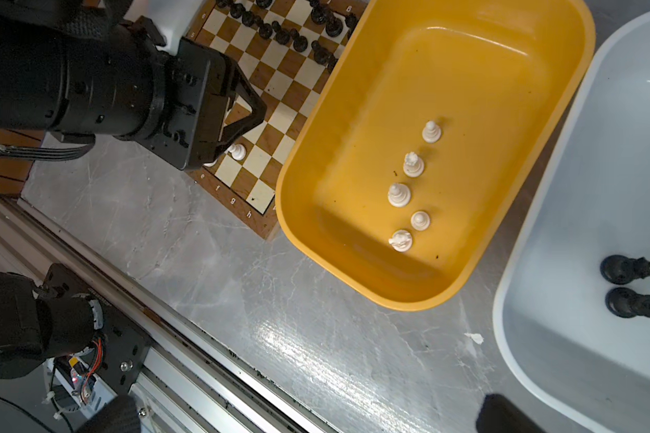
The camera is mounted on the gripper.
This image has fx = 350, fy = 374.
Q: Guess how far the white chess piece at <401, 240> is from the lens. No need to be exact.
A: The distance between the lens and the white chess piece at <401, 240> is 30 centimeters.
